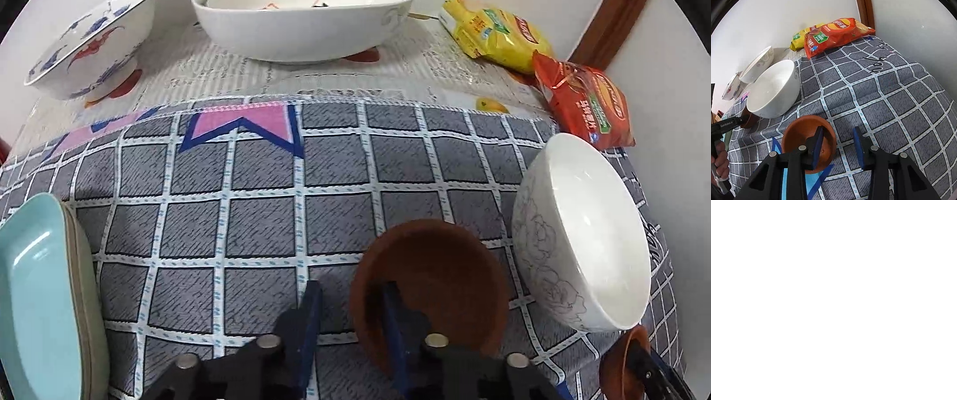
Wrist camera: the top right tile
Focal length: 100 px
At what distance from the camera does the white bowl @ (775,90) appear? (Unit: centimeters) About 19.5 centimeters.
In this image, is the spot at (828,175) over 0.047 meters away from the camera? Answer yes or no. yes
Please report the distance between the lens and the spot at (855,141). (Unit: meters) That's 0.094 meters.
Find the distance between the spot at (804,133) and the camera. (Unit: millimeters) It's 120 millimeters away.
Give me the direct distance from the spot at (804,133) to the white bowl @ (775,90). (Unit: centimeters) They're about 13.6 centimeters apart.
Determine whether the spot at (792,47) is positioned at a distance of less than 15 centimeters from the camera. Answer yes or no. no
